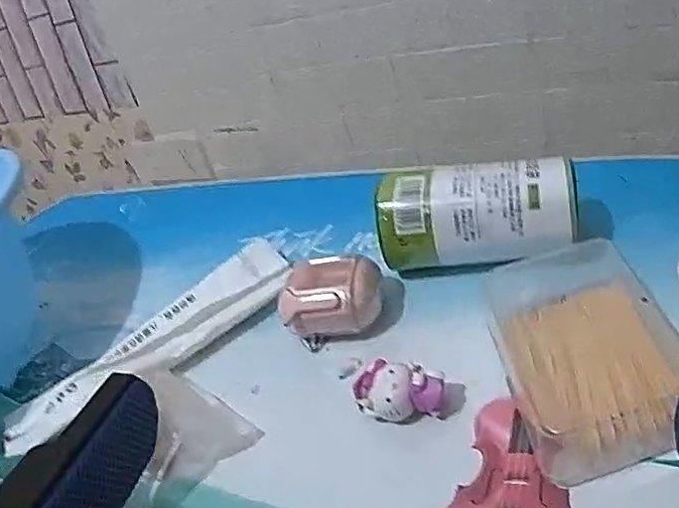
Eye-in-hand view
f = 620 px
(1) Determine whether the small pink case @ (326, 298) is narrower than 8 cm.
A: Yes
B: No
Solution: A
